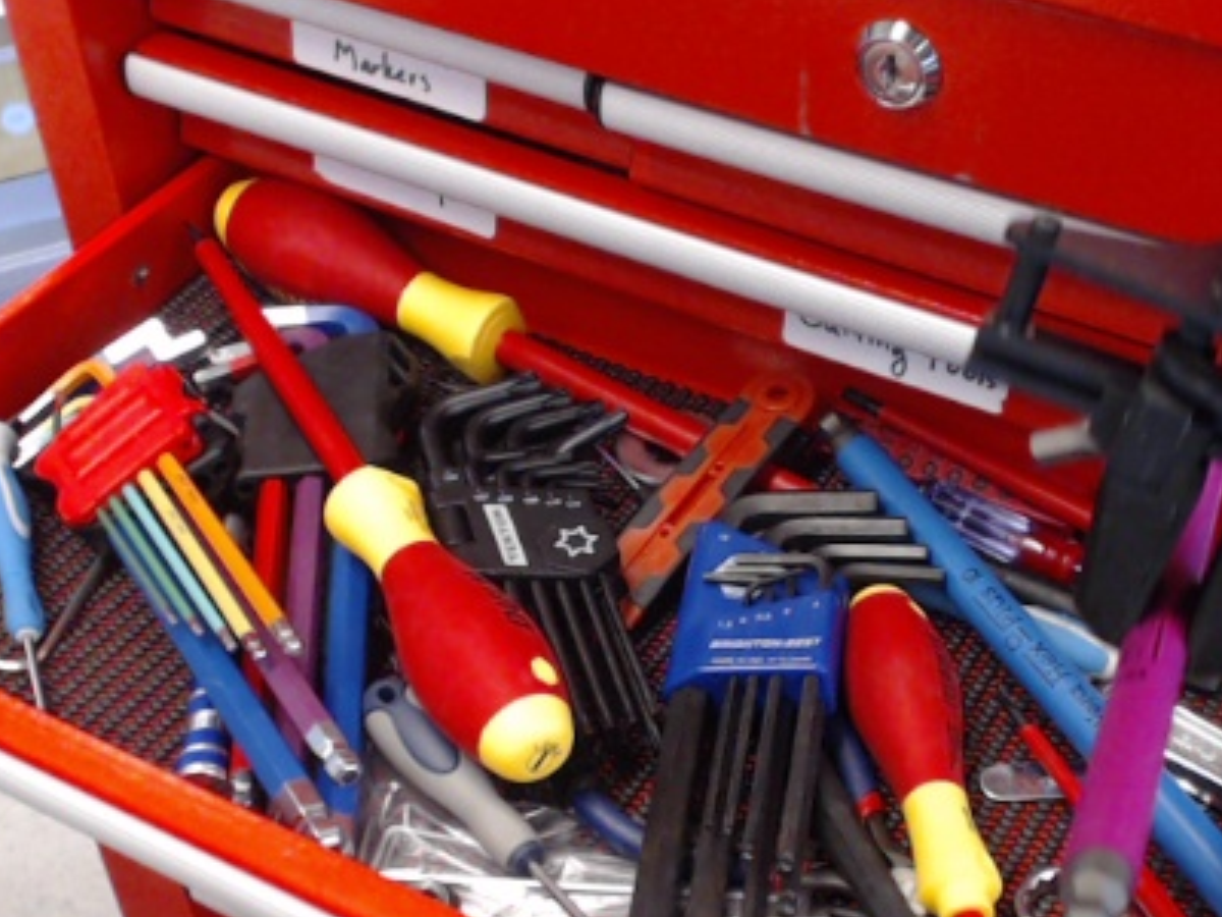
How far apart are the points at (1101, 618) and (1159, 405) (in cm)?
4.4
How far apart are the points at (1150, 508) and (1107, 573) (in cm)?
1.5
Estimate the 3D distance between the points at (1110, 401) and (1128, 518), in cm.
2.0
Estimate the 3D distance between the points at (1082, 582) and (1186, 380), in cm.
4.2
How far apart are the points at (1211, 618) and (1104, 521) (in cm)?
3.5
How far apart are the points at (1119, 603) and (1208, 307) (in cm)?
5.7
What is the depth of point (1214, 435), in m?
0.317
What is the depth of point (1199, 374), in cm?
31.7
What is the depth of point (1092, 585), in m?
0.334
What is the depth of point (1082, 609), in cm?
33.9
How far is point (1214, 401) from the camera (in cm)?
32.0
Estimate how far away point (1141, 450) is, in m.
0.317
